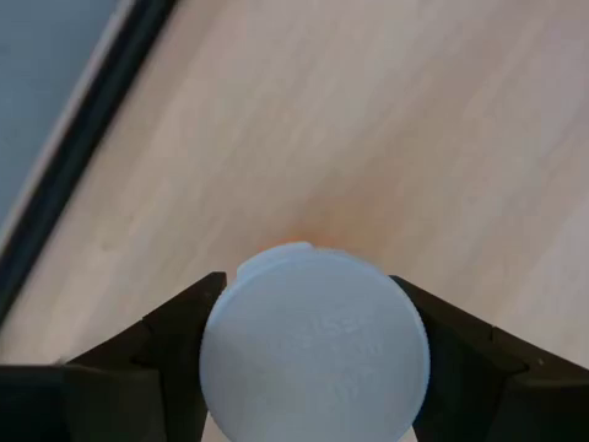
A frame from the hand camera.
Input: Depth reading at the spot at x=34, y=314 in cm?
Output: Around 27.7 cm
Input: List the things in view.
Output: White cap, black gripper jaws, pale wood-look surface, dark strip, grey-blue area
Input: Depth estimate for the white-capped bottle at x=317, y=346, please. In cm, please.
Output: Around 7.3 cm
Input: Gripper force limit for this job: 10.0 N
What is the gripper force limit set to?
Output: 10.0 N
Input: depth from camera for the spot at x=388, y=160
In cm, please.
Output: Around 14.8 cm
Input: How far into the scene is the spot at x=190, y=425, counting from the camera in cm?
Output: Around 7.1 cm
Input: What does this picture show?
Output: A round white cap is held between two black gripper jaws above a pale wood-look surface.
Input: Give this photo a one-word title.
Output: Cap
